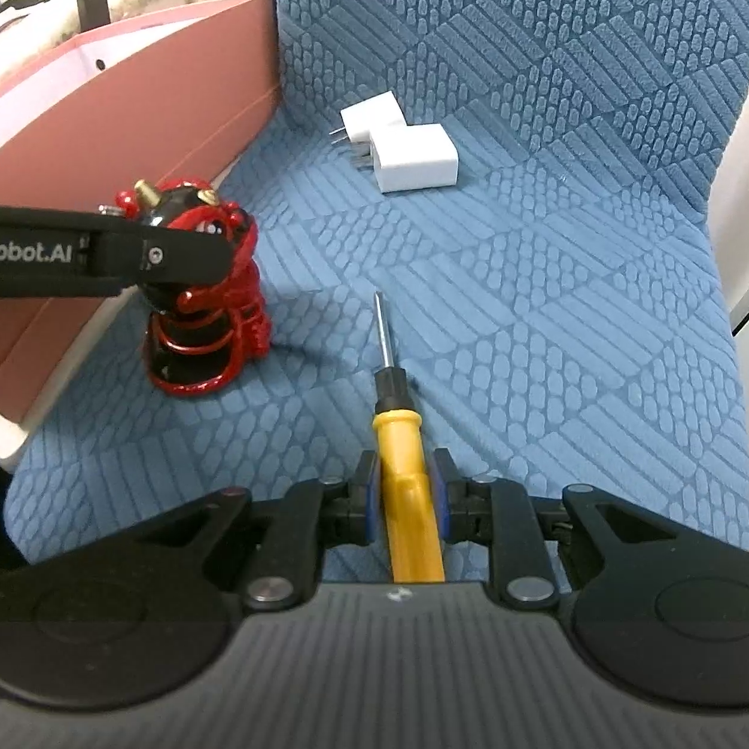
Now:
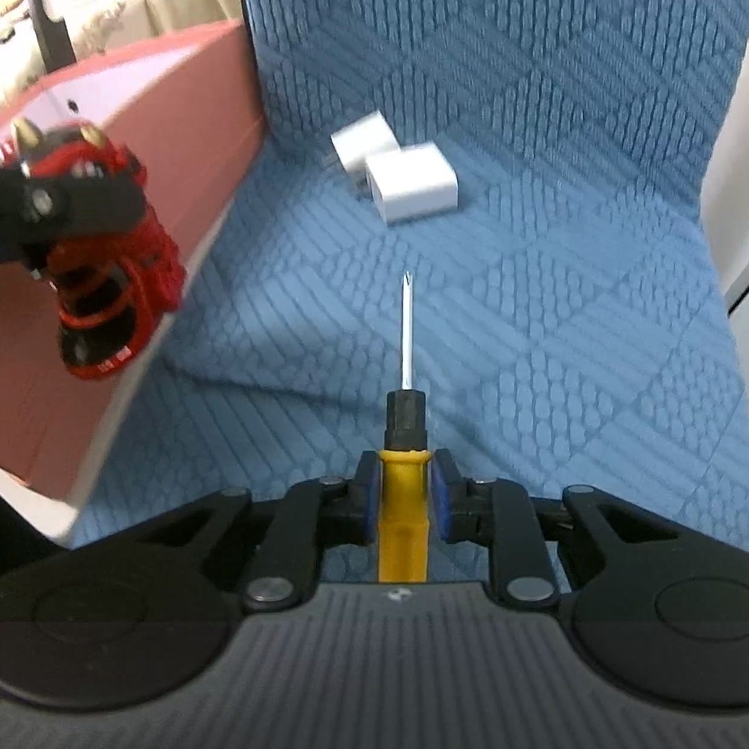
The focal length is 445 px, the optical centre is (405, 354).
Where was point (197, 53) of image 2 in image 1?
[222, 20]
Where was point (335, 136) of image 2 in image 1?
[345, 110]
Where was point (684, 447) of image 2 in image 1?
[673, 441]
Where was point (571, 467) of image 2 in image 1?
[545, 445]
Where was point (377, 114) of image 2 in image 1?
[388, 93]
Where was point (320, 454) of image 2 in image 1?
[275, 399]
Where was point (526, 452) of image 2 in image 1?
[495, 424]
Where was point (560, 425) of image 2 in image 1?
[537, 401]
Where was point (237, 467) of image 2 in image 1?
[188, 404]
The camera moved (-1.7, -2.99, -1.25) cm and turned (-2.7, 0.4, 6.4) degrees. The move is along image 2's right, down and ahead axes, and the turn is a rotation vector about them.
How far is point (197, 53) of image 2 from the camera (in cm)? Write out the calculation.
Match in image 1: (222, 20)
Lens distortion: too large to triangulate
Estimated depth ≈ 22.3 cm
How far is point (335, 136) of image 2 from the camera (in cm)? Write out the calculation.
Match in image 1: (345, 110)
Lens distortion: too large to triangulate
Estimated depth ≈ 30.4 cm
